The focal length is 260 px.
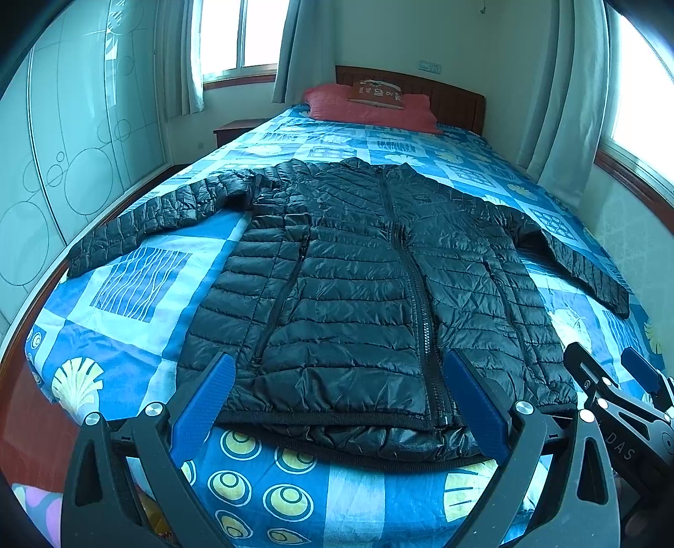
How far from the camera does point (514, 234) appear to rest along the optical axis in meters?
0.466

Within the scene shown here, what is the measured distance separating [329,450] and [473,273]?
1.049 feet

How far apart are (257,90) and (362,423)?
2.195 m

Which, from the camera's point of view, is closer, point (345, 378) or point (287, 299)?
point (345, 378)

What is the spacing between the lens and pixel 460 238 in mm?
433

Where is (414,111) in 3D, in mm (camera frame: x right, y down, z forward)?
(467, -1054, 1300)

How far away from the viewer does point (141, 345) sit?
0.761 feet

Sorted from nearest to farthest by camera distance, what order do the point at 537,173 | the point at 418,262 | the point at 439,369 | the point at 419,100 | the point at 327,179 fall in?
the point at 439,369
the point at 418,262
the point at 327,179
the point at 537,173
the point at 419,100

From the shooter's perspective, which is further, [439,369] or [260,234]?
[260,234]

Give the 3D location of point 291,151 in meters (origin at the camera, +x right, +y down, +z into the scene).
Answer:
(-0.160, -0.422, 0.758)

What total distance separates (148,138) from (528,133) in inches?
108.64

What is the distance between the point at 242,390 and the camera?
18.9 cm

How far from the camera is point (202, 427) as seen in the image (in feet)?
0.227

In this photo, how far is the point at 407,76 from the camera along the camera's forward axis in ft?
4.512

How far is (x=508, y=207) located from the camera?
0.544m

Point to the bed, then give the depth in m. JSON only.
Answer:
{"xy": [139, 337], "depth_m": 0.239}

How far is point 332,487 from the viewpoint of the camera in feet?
0.528

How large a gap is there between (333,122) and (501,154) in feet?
3.481
